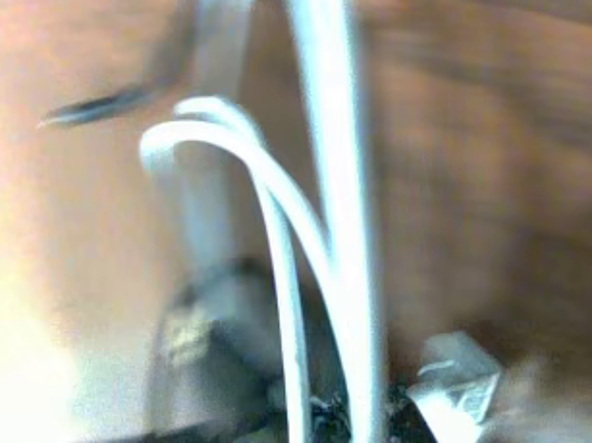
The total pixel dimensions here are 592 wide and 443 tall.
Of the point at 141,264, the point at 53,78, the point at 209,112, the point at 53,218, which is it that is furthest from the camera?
the point at 53,218

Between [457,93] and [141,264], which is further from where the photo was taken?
[141,264]

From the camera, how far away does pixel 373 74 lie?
12.5 centimetres

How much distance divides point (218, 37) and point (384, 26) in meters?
0.068

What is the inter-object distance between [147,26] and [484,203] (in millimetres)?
151

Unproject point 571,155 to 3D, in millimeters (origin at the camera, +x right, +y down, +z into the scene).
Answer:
(41, -10, 90)

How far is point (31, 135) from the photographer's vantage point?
0.374m

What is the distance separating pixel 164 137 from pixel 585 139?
153 millimetres

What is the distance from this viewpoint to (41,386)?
44.0 centimetres

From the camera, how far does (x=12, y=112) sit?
1.327 ft

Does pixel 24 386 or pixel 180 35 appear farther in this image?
pixel 24 386

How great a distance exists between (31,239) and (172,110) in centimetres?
23.8

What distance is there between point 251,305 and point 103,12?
5.59 inches

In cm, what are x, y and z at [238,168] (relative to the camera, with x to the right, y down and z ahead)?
(-1.5, -1.5, 17.6)

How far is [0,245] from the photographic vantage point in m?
0.503

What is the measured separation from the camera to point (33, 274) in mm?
418

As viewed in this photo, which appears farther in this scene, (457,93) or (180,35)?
(180,35)

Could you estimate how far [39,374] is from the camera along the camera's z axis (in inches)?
17.39

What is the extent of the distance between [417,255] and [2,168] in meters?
0.407

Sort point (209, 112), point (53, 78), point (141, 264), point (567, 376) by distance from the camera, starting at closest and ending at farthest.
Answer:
point (567, 376) < point (209, 112) < point (141, 264) < point (53, 78)

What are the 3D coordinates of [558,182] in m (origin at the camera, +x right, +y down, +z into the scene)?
(0.040, -0.006, 0.093)

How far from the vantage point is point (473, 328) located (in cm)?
11.0

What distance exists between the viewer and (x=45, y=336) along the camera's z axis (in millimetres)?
408
